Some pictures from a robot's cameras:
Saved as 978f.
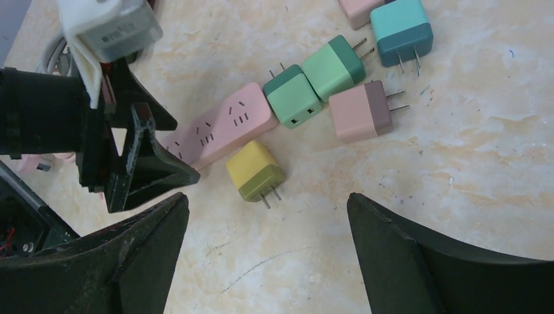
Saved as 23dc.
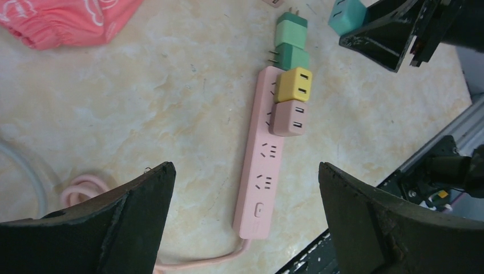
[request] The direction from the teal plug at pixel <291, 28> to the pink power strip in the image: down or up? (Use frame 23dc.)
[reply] Down.
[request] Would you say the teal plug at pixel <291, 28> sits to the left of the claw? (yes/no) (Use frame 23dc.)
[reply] No.
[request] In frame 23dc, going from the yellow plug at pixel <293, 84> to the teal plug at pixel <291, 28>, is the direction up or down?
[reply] Up.
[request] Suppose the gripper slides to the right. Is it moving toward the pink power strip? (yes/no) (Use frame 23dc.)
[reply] Yes.
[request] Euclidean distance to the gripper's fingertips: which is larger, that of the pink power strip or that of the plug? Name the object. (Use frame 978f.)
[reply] The pink power strip.
